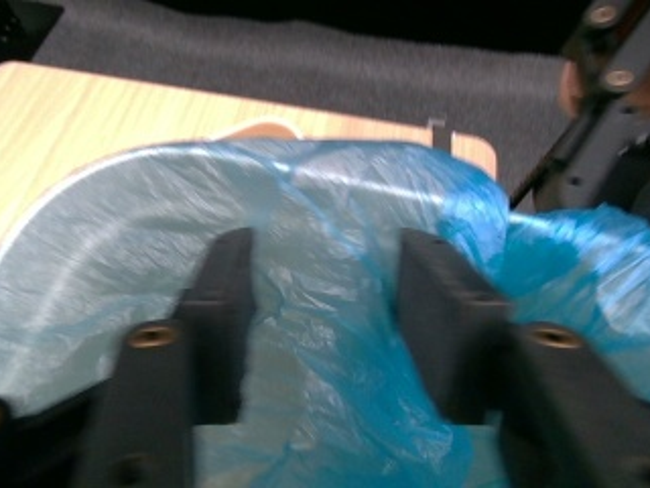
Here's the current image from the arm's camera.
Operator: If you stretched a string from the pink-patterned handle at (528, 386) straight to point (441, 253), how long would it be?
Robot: I don't see a pink-patterned handle.
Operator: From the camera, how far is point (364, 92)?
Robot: 1.311 m
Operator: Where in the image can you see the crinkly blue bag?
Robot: (317, 336)
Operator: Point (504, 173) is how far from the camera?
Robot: 1.225 m
